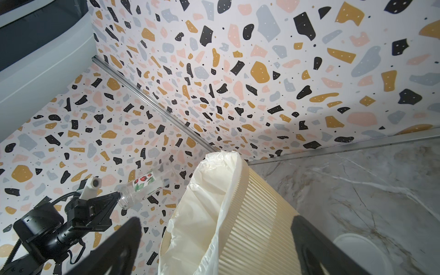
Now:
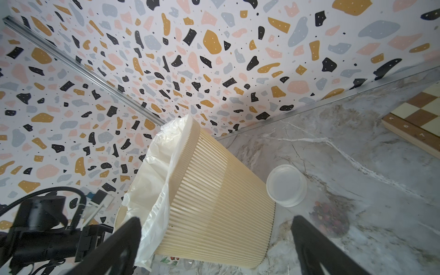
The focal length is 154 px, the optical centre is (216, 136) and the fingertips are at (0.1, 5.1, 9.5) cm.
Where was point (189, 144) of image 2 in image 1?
[239, 190]
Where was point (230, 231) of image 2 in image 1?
out of view
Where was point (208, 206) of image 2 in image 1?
[255, 260]
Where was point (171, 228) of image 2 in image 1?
out of view
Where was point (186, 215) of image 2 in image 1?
[233, 269]
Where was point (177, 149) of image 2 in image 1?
[227, 195]
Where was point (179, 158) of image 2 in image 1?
[229, 207]
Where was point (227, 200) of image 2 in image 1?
[275, 253]
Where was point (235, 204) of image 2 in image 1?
[284, 259]
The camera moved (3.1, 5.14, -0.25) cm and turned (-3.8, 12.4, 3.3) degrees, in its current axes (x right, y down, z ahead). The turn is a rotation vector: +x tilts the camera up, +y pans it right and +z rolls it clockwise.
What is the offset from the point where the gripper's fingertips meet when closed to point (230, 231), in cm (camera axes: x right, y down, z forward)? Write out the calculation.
Same point in image 1: out of view, so can't triangulate
Estimated depth ≈ 29.8 cm
Right of the camera ≈ 2.6 cm
Down from the camera ≈ 17.1 cm
Offset = (right, down, depth) - fingertips = (2.6, 17.1, 29.8) - (0.1, 5.1, 9.5) = (2.5, 12.0, 20.3) cm
Would the fingertips close on that exact spot? no
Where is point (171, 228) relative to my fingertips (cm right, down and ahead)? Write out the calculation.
Same point in image 1: out of view, so can't triangulate
Estimated depth ≈ 22.8 cm
Right of the camera ≈ -6.6 cm
Down from the camera ≈ 12.7 cm
Offset = (right, down, depth) - fingertips = (-6.6, 12.7, 22.8) - (0.1, 5.1, 9.5) = (-6.7, 7.6, 13.3) cm
Would the fingertips close on that exact spot? no
